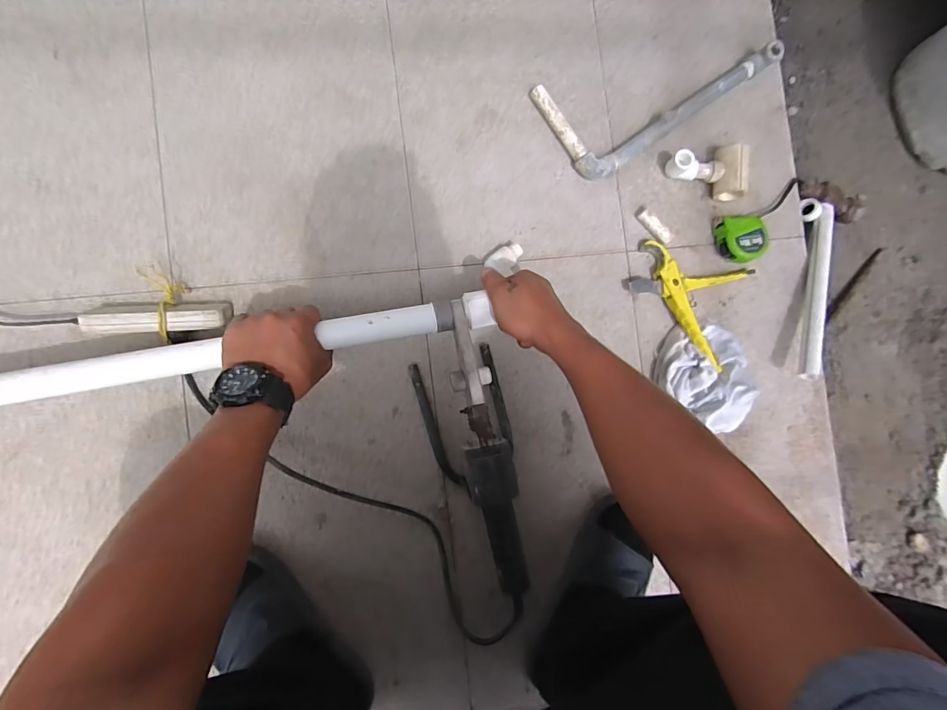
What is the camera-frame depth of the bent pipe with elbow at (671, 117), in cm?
64.9
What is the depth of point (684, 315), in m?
0.609
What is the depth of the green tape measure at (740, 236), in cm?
65.6
